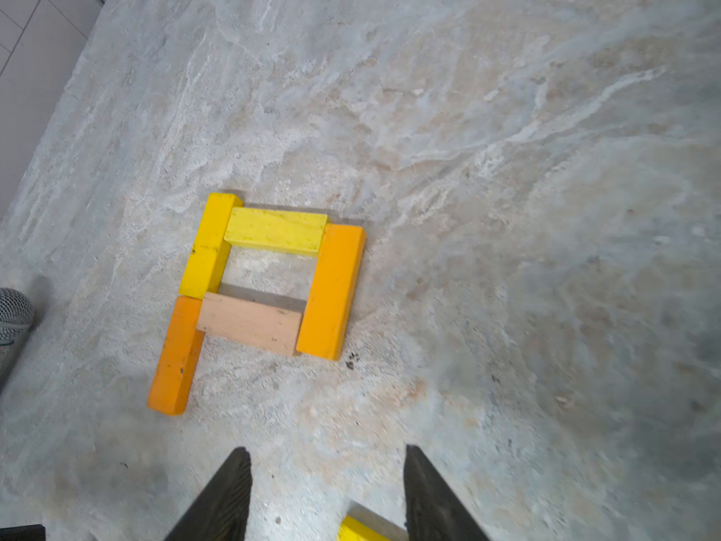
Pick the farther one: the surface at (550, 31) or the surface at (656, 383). the surface at (550, 31)
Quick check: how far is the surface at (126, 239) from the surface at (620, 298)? about 41.9 centimeters
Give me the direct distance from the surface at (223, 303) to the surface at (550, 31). about 31.4 centimeters
